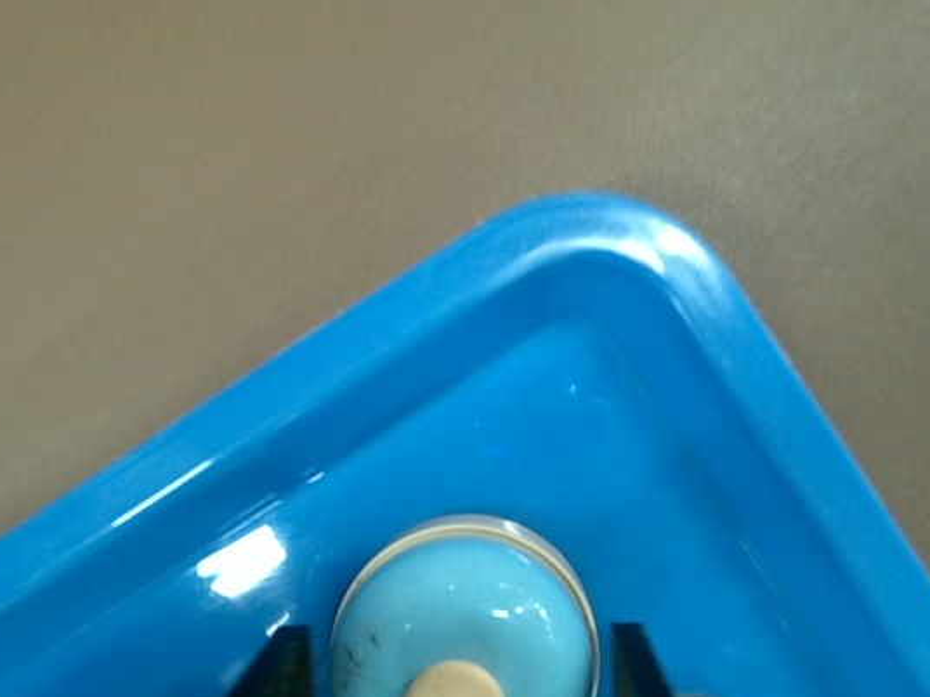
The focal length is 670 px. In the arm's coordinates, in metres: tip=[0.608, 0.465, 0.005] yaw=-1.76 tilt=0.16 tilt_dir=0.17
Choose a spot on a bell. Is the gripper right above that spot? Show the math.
Bell: at (462, 663)
Where the gripper would land: (459, 649)
Gap right in the picture ≈ 0.005 m
Gap up in the picture ≈ 0.008 m (measured in the arm's xy plane; from this camera angle, the point appears below the landing spot)
Picture right, in the arm's axes = (cos(yaw), sin(yaw)) = (cos(-1.76), sin(-1.76)) = (-0.188, -0.982)
Picture up, in the arm's axes = (-sin(yaw), cos(yaw)) = (0.982, -0.188)
Move = gap right × picture right + gap up × picture up = 0.005 × (-0.188, -0.982) + 0.008 × (0.982, -0.188) = (0.007, -0.006) m
New position = tip + move = (0.608, 0.465) + (0.007, -0.006) = (0.615, 0.459) m
Distance to move = √(0.007² + (-0.006)²) = 0.009 m
Lined up (within 0.02 m)? 0.009 < 0.02, so yes
